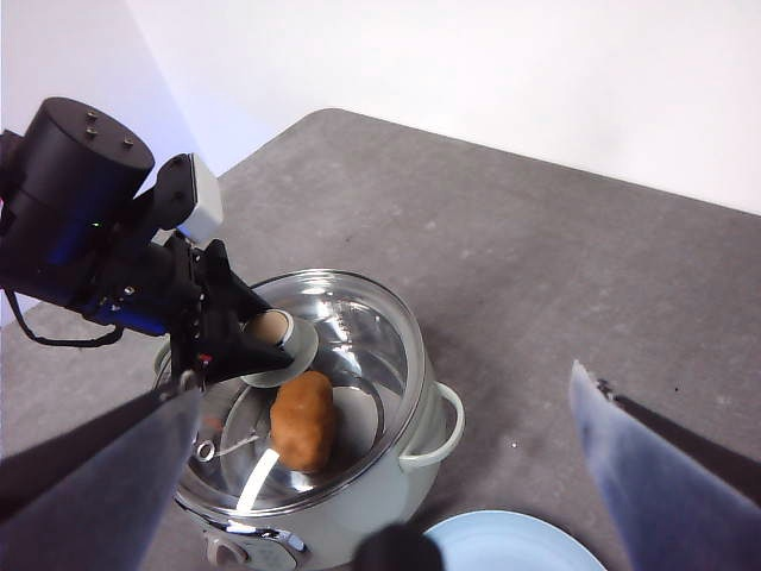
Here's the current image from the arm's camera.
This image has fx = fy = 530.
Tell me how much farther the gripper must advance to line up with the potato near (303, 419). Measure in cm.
27.2 centimeters
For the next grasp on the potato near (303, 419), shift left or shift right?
left
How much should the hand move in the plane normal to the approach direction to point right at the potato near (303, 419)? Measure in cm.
left: 7.3 centimeters / down: 20.2 centimeters
